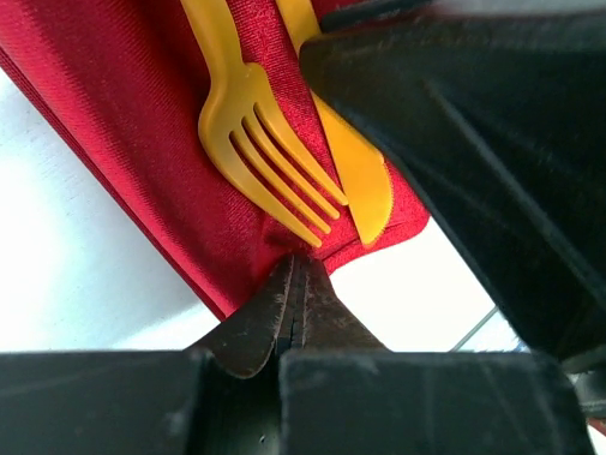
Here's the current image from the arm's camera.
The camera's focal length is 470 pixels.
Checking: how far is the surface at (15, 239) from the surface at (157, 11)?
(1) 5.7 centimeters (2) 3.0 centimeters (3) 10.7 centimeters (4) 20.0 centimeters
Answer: 1
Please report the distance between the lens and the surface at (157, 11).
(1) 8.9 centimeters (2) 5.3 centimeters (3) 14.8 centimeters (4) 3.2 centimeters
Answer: 1
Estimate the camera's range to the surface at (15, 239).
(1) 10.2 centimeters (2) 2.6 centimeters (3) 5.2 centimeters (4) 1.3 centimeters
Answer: 1
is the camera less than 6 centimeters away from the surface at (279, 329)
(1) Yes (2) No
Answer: 2
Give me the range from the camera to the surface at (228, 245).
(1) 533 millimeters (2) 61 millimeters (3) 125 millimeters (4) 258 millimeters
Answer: 3
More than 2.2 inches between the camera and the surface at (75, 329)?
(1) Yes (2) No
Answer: 1
